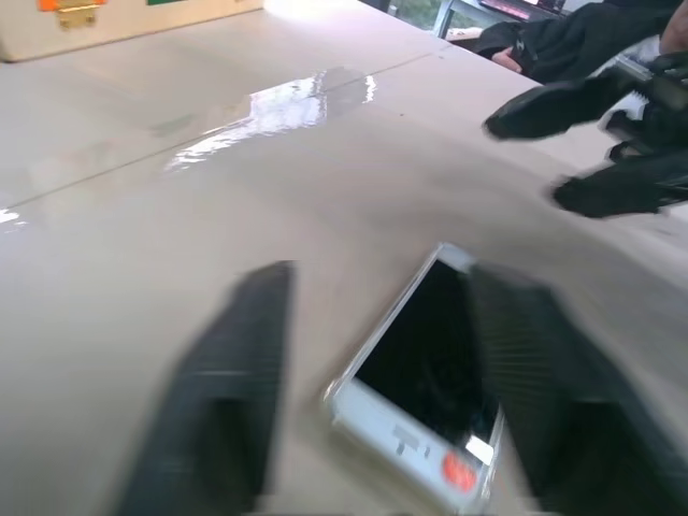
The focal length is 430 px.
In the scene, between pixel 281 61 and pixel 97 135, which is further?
pixel 281 61

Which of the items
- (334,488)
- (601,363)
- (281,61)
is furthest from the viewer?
(281,61)

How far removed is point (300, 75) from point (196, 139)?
141 mm

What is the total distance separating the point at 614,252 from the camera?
0.863ft

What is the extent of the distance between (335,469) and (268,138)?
20.0 cm

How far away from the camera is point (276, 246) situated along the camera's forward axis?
0.634 feet

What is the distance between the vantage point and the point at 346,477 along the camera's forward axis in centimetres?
12.6

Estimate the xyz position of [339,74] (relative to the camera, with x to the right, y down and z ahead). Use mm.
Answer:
(-4, -161, 366)

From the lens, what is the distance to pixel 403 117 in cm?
33.1

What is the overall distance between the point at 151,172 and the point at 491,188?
0.204 meters

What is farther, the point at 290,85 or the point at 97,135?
the point at 290,85

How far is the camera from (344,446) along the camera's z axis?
13.2 cm

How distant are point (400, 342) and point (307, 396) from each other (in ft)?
0.144

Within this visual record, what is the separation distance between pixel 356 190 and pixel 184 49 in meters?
0.206

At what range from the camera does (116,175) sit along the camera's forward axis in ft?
0.664

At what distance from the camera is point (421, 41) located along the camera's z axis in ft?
1.691

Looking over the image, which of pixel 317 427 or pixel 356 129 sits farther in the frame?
pixel 356 129

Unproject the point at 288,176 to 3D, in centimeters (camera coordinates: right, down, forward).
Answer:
(-3.1, -4.7, 23.8)

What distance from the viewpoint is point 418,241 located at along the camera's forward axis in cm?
22.2

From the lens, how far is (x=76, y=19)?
276 millimetres

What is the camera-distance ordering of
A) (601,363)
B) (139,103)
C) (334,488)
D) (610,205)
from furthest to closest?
1. (139,103)
2. (610,205)
3. (334,488)
4. (601,363)

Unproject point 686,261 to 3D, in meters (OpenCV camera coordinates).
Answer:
(0.229, 0.001, 0.279)

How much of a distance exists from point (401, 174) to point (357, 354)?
0.145m
